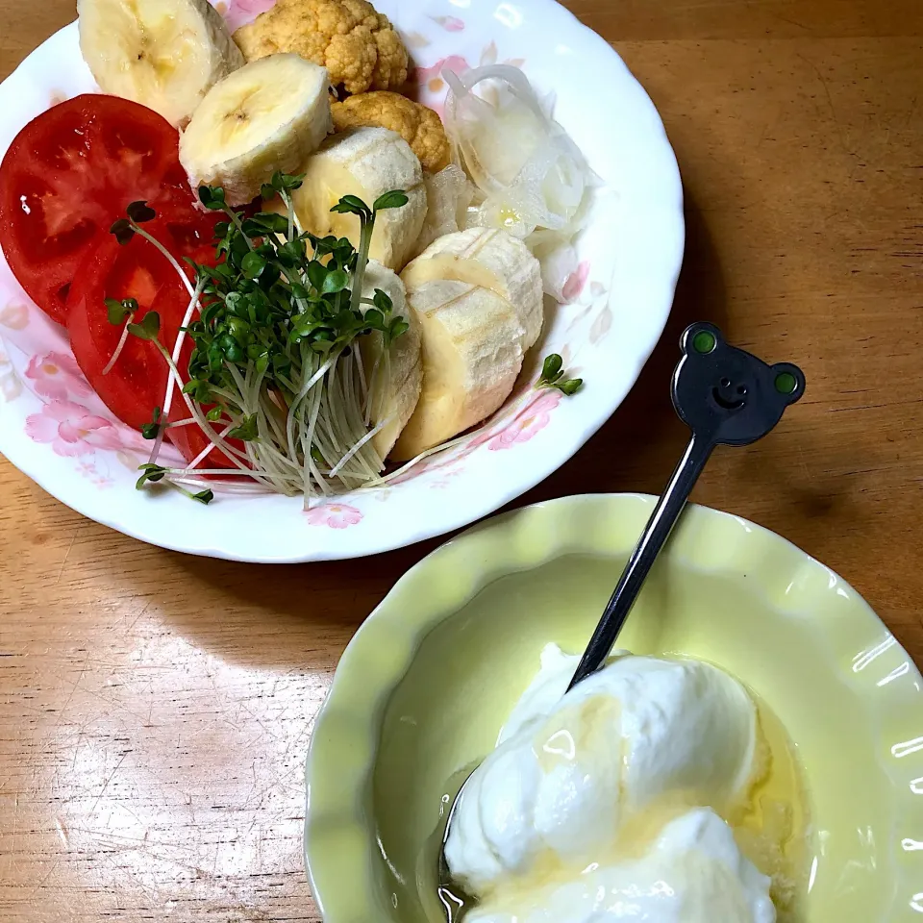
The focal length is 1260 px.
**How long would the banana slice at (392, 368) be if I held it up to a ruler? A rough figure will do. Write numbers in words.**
four centimetres

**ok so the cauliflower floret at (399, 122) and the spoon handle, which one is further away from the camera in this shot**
the cauliflower floret

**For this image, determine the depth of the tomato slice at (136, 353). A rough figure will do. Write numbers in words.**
twenty-eight centimetres

